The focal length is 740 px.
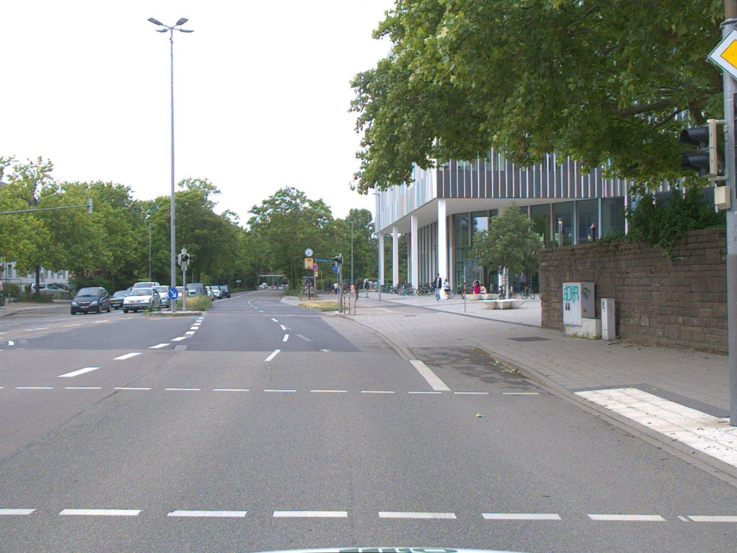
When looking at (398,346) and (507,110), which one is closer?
(507,110)

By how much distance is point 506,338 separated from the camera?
19.6 meters

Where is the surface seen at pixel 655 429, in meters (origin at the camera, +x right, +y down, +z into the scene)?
(3.09, 1.57, 8.06)

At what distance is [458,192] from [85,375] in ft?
172

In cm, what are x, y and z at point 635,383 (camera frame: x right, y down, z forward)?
(402, 153, 1123)

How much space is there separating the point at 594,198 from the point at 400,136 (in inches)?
2011

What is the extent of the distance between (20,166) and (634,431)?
6887cm

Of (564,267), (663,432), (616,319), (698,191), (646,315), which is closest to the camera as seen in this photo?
(663,432)

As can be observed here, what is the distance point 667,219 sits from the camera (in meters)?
15.5

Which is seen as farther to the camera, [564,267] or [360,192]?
[564,267]

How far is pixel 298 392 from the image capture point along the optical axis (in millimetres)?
10670

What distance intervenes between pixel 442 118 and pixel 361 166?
15.1ft

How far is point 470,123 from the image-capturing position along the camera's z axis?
690 inches

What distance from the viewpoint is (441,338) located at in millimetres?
20892

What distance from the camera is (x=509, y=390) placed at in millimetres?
11200

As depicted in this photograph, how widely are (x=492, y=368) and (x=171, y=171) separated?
27.9 m

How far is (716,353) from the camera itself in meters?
14.0

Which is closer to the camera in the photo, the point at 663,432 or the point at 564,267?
the point at 663,432

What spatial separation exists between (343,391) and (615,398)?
12.4ft

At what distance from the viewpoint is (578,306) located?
63.7 ft

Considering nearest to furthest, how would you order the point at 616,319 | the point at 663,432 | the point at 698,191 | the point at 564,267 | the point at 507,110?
the point at 663,432 < the point at 507,110 < the point at 616,319 < the point at 564,267 < the point at 698,191

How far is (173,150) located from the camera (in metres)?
38.4

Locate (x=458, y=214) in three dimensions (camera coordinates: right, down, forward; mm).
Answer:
(9598, -6235, 79469)
